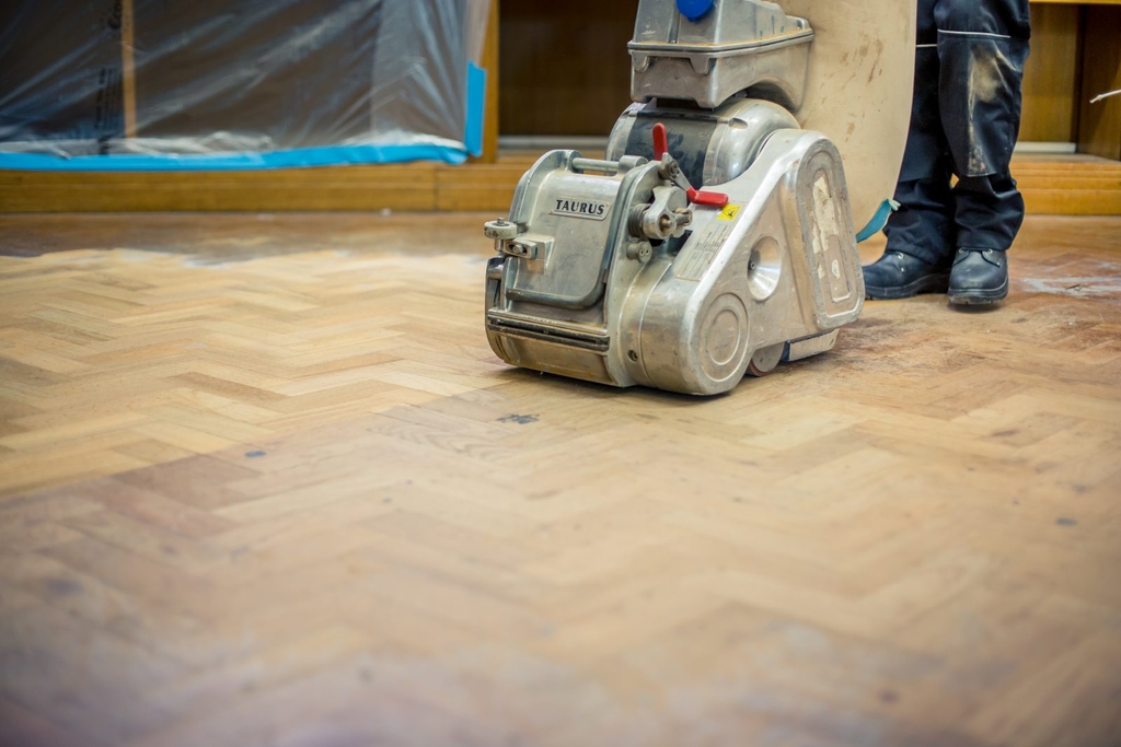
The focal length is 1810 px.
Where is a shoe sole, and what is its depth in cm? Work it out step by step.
Pixel: (909, 288)
Edges: (865, 295), (948, 281)
Size in the image = √((948 − 865)² + (295 − 281)²) = 84 px
Physical size ≈ 19.1 cm
Distance from the camera = focal length × physical size ÷ size in the image = 1810 × 19.1 ÷ 84 = 411.6 cm
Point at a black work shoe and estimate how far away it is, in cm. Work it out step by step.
Pixel: (902, 277)
Edges: (865, 277), (948, 277)
Size in the image = 948 − 865 = 83 px
Physical size ≈ 18.8 cm
Distance from the camera = focal length × physical size ÷ size in the image = 1810 × 18.8 ÷ 83 = 410.0 cm
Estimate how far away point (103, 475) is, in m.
2.928
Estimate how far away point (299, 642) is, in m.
2.500
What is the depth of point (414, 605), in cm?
257.1
